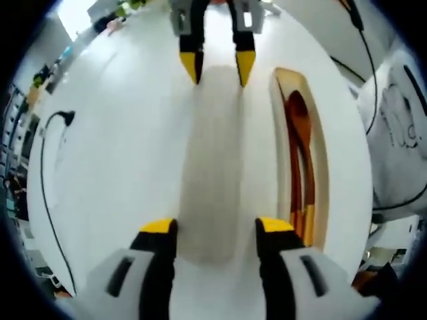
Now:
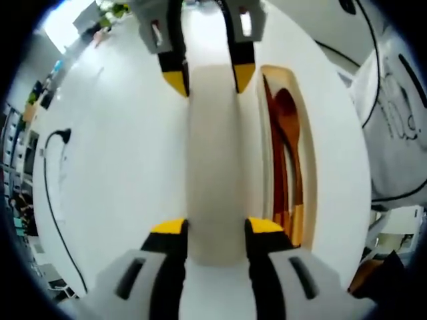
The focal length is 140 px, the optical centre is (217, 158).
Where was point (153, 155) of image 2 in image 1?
[161, 147]
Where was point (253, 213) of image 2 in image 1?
[266, 212]
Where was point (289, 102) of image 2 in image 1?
[301, 104]
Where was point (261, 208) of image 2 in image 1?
[275, 207]
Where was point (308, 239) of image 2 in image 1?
[319, 238]
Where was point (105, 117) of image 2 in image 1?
[110, 105]
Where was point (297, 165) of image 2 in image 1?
[310, 165]
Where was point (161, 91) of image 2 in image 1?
[173, 82]
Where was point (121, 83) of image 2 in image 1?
[130, 73]
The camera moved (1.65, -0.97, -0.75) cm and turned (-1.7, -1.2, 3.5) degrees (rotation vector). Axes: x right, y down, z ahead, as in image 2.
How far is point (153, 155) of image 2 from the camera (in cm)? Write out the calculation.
Match in image 1: (161, 147)
Lens distortion: too large to triangulate
Estimated depth ≈ 15.0 cm
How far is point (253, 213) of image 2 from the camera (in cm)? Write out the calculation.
Match in image 1: (266, 212)
Lens distortion: too large to triangulate
Estimated depth ≈ 13.0 cm
